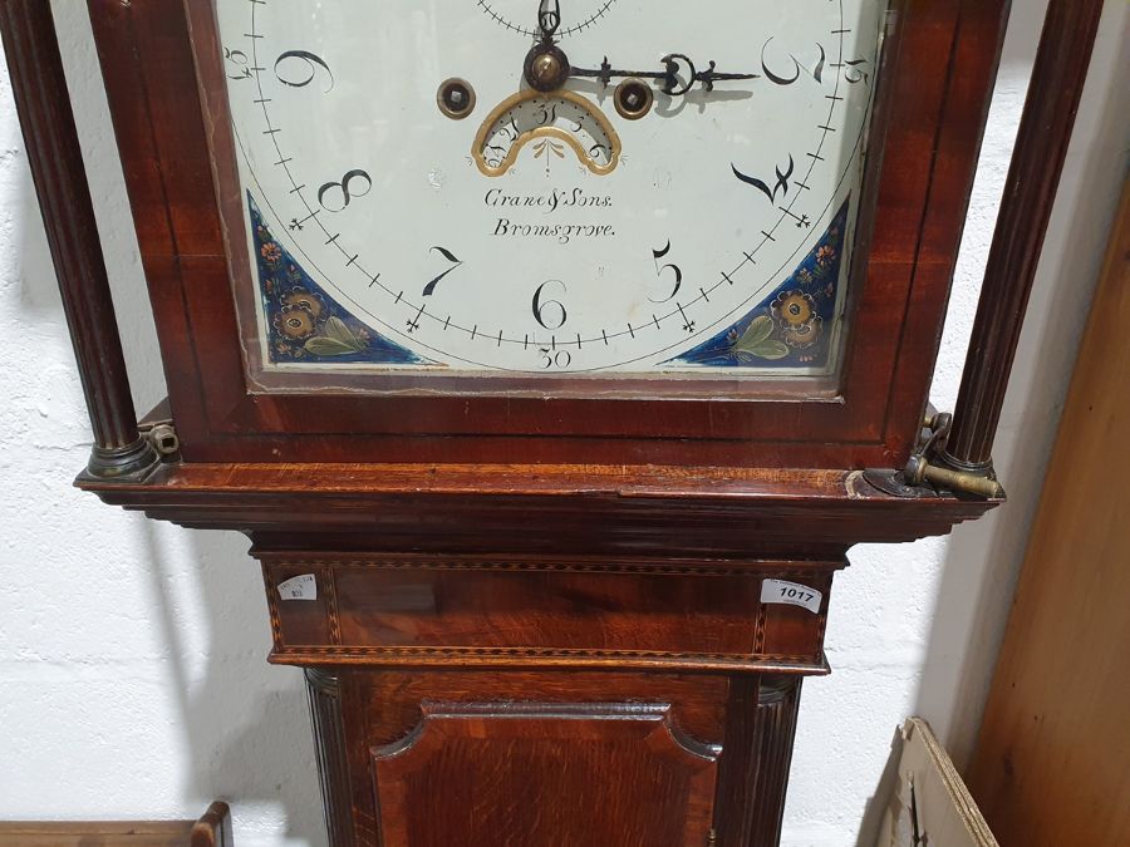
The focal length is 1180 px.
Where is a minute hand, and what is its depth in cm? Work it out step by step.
Pixel: (667, 75)
Opposite edges: (574, 70), (757, 78)
Apparent span = sqrt((757 - 574)**2 + (78 - 70)**2) = 183 px
True span ~ 9.3 cm
Depth = focal length * true span / apparent span = 1180 * 9.3 / 183 = 60.0 cm
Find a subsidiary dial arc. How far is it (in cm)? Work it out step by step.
Pixel: (548, 127)
Opposite edges: (476, 134), (615, 131)
Apparent span = sqrt((615 - 476)**2 + (134 - 131)**2) = 139 px
True span ~ 7.2 cm
Depth = focal length * true span / apparent span = 1180 * 7.2 / 139 = 61.1 cm
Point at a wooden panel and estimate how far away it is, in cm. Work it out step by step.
Pixel: (543, 609)
Opposite edges: (271, 609), (824, 614)
Apparent span = sqrt((824 - 271)**2 + (614 - 609)**2) = 553 px
True span ~ 34.3 cm
Depth = focal length * true span / apparent span = 1180 * 34.3 / 553 = 73.2 cm
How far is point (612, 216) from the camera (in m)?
0.63
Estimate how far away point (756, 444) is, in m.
0.66
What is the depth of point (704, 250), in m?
0.64
